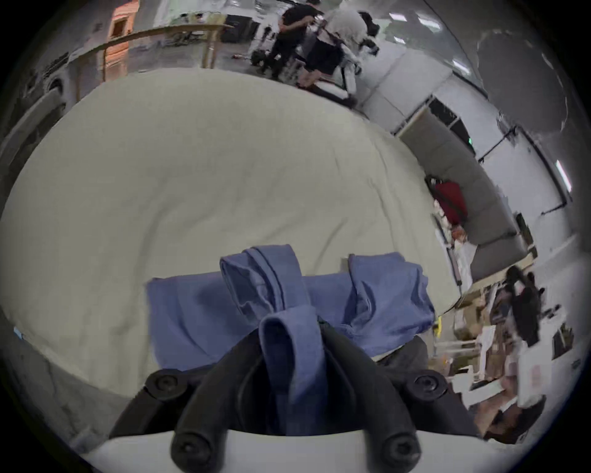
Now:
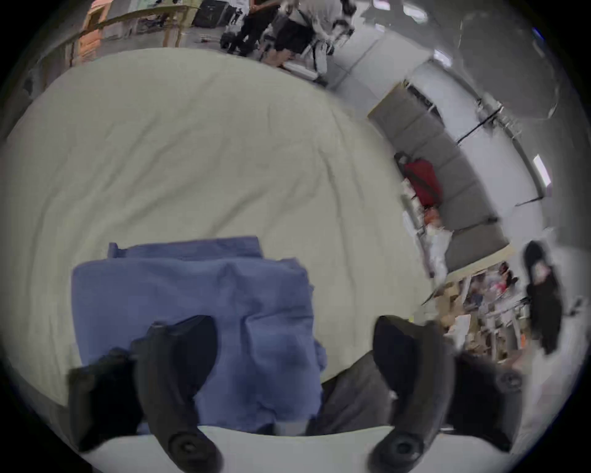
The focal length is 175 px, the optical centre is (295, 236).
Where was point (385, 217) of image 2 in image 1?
[421, 237]
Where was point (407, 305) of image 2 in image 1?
[440, 309]
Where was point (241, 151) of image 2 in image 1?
[326, 188]
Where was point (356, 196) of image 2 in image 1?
[401, 220]
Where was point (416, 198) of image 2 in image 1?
[444, 217]
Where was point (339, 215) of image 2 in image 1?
[392, 237]
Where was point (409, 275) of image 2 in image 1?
[440, 283]
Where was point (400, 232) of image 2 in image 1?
[433, 248]
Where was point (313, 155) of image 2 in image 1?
[370, 189]
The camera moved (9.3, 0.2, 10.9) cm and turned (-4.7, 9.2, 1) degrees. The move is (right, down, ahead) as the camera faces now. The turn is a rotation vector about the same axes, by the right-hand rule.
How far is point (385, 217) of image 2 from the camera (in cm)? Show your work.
Match in image 1: (421, 237)
Lens distortion: too large to triangulate
Depth by eye ≈ 41.7 cm
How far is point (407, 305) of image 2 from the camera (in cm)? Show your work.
Match in image 1: (440, 309)
Lens distortion: too large to triangulate
Depth by eye ≈ 33.2 cm
